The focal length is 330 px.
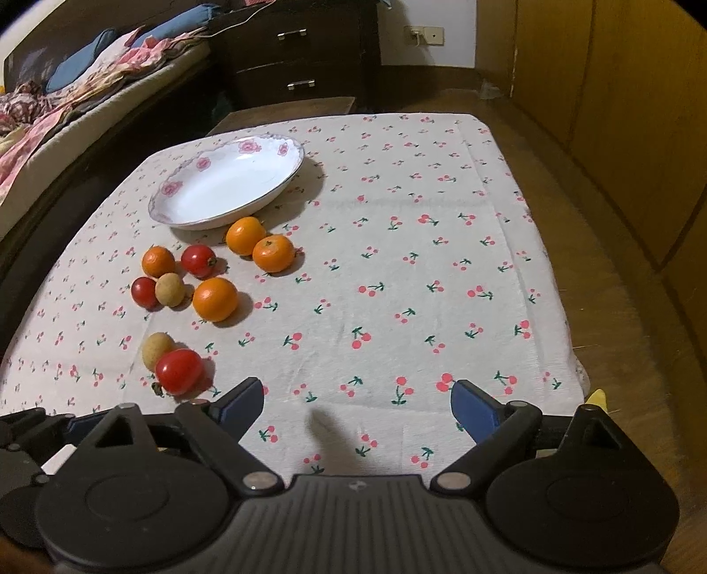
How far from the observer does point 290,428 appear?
0.615ft

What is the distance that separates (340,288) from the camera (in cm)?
24.8

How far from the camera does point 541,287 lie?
226mm

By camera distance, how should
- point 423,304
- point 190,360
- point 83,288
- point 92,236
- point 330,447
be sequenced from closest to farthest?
point 330,447 → point 190,360 → point 423,304 → point 83,288 → point 92,236

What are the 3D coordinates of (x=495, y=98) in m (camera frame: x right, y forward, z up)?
(0.563, 1.045, 0.833)

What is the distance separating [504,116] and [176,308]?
1.252 m

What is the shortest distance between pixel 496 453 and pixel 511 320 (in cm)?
17.1

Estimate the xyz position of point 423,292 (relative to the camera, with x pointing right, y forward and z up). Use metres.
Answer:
(0.049, 0.237, 0.009)

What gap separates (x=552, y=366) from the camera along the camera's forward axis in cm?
18.8

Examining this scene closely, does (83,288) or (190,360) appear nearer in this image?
(190,360)

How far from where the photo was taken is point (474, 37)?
103.1 cm

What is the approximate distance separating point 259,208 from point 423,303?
0.585 feet

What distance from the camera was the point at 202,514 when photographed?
0.043m

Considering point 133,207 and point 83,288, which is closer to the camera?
point 83,288

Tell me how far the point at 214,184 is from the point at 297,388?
289mm

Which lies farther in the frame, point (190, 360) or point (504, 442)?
point (190, 360)

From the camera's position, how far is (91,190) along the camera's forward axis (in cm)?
41.9

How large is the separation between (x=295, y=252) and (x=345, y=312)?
0.079 metres

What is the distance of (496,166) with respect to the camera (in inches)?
12.87

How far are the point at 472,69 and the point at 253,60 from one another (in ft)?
3.188

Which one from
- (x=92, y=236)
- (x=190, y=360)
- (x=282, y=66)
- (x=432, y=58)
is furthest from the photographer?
(x=432, y=58)

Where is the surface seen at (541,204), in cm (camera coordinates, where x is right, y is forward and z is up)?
(46.5, 70.1, 25.3)

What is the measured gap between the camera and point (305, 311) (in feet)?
0.783
